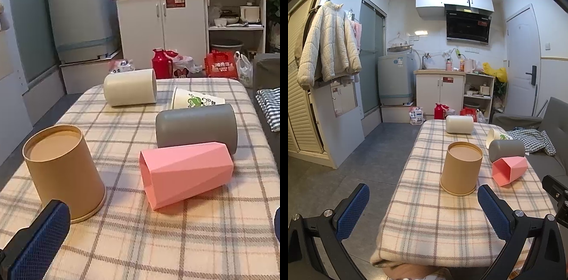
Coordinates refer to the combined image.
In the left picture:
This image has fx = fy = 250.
how far between the grey cup at (198, 126) and the tan cup at (64, 172)
Give it in meters. Format: JSON
Answer: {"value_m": 0.166}
What gripper opening do I need for the cream cup at (131, 93)? Give it in meters. Format: JSON
Answer: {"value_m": 0.070}
Is the pink faceted cup at (188, 174) farther from the camera than the plaid table at (174, 267), or is it the other way around? Format: JSON
Answer: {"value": "pink faceted cup"}
